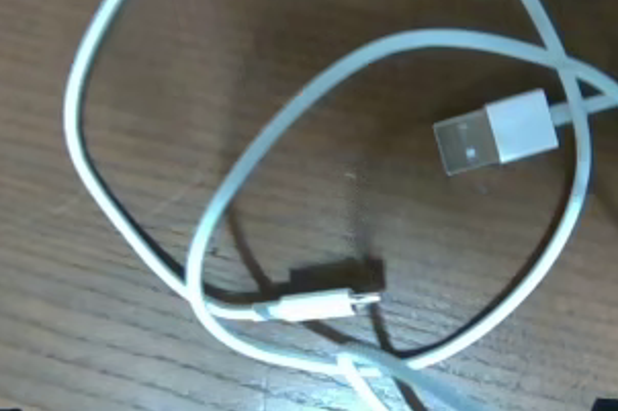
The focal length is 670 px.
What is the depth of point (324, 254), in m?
0.161
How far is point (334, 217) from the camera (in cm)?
15.9
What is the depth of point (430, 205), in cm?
15.7
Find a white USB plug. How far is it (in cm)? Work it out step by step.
Pixel: (500, 133)
Edges: (441, 150), (551, 117)
Apparent size = √((551 - 441)² + (150 - 117)²) = 115 px
Actual size ≈ 2.5 cm
Distance = focal length × actual size / apparent size = 670 × 2.5 / 115 = 14.6 cm
